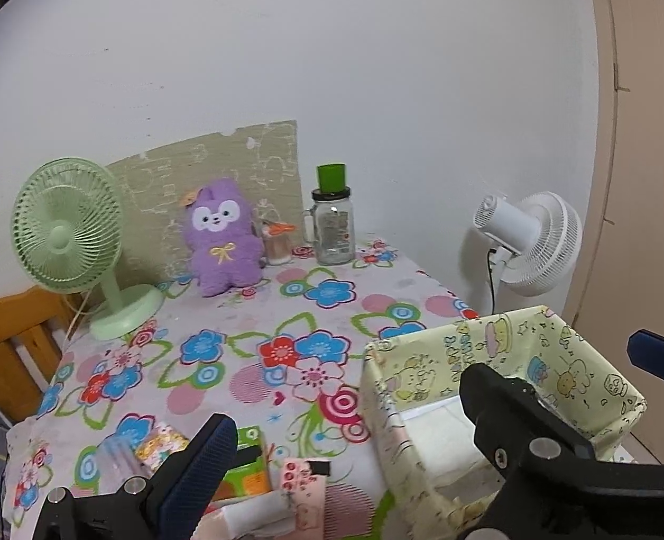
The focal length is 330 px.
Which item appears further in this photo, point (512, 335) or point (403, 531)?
point (512, 335)

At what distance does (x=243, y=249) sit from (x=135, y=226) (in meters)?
0.27

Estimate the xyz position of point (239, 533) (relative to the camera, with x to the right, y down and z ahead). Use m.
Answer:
(-0.080, 0.197, 0.183)

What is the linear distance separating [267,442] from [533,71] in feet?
3.66

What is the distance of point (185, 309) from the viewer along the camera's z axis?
53.9cm

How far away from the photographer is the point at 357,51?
0.60 metres

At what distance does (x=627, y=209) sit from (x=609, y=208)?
78mm

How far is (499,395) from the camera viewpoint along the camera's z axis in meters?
0.07

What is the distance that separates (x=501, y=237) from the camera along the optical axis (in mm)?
713

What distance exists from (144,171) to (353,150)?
0.45 metres

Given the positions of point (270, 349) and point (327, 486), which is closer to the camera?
point (327, 486)

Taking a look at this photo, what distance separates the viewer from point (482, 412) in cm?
7.4

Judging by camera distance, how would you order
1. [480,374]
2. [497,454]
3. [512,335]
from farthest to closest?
1. [512,335]
2. [480,374]
3. [497,454]

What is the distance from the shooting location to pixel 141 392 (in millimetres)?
360

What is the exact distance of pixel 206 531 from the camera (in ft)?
0.61

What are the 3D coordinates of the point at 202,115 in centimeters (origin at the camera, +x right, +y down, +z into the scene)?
(-26.5, -31.9, 56.9)

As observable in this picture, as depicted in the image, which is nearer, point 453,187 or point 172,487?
point 172,487

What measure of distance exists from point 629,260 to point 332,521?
120.5 centimetres

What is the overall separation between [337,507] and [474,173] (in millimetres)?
846

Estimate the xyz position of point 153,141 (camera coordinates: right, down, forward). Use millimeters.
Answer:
(-364, -272, 555)

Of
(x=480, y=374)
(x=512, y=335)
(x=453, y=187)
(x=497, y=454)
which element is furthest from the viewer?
(x=453, y=187)

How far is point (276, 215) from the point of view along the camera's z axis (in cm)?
70.3

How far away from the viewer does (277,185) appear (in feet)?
2.22
